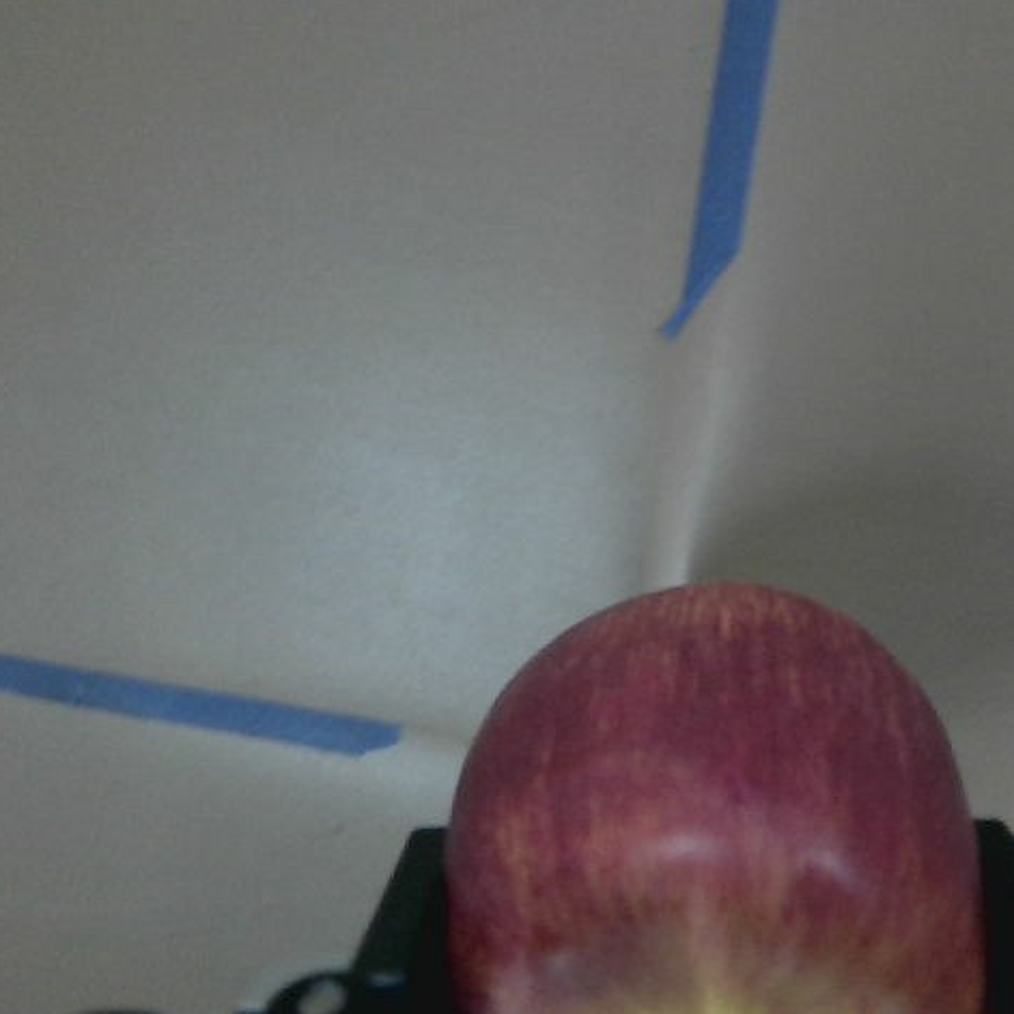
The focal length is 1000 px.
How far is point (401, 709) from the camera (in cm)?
22.8
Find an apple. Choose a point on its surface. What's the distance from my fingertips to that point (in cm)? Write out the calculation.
Where the fingertips would meet: at (702, 864), depth ≈ 16.0 cm
Apple: at (713, 825), depth ≈ 12.0 cm
Forward = object depth - fingertip depth = 12.0 - 16.0 = -4.0 cm
Right of the fingertips ≈ -0.2 cm
Down from the fingertips ≈ -1.9 cm
Straight-line distance = sqrt(forward^2 + right^2 + down^2) = sqrt((-4.0)^2 + (-0.2)^2 + (-1.9)^2) = 4.4 cm
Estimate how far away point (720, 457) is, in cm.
20.5
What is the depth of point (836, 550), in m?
0.20
